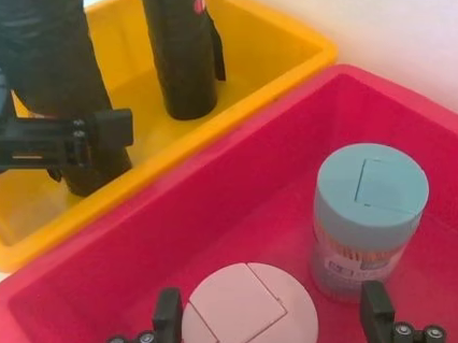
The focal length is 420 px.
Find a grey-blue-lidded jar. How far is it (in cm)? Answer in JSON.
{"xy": [372, 191], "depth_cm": 18.0}
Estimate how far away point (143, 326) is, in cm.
23.6
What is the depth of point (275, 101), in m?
0.243
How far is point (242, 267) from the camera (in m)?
0.161
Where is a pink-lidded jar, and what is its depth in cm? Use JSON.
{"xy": [248, 326], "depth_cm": 14.7}
